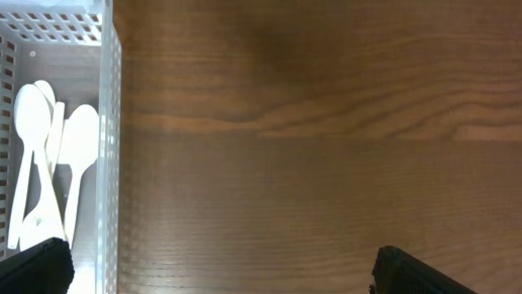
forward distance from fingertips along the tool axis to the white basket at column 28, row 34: 0.263m
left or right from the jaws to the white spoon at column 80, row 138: left
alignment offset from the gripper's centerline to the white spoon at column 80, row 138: left 0.143m, down 0.058m
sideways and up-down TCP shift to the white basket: left 0.190m, up 0.040m
